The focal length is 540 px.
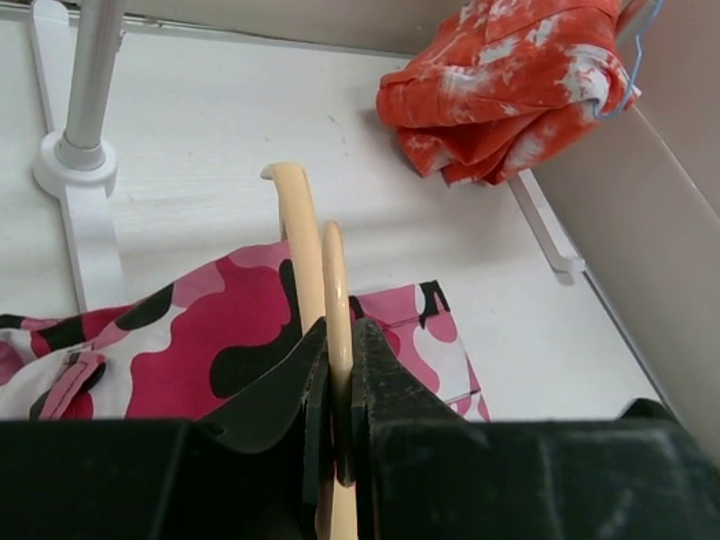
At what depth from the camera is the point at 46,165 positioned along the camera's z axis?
41.0cm

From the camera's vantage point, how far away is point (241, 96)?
57.7 cm

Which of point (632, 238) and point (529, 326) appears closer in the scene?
point (529, 326)

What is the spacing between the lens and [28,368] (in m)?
0.318

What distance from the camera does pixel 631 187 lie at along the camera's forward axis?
67.5cm

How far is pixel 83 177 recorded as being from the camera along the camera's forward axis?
415 millimetres

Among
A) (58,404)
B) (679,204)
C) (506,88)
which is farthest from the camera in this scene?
(679,204)

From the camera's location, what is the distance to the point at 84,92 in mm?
370

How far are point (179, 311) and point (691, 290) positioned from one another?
600mm

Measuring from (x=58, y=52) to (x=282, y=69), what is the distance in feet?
0.785

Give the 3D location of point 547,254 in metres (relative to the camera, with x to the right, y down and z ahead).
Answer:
(0.231, -0.019, 0.658)

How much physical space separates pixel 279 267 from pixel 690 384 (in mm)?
572

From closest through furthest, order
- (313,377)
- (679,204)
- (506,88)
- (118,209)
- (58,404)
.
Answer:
(313,377), (58,404), (118,209), (506,88), (679,204)

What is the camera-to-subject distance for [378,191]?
0.592 meters

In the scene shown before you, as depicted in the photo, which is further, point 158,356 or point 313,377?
point 158,356

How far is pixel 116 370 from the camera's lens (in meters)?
0.277

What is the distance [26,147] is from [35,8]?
0.503 feet

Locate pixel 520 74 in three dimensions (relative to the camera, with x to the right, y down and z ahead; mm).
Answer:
(150, -182, 498)

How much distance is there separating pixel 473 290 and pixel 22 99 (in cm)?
45.7

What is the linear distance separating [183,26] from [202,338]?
0.456 metres

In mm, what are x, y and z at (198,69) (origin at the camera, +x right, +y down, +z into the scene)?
(-172, -214, 572)

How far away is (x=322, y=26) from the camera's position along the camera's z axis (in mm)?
714

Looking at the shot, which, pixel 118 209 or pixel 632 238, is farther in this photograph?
pixel 632 238
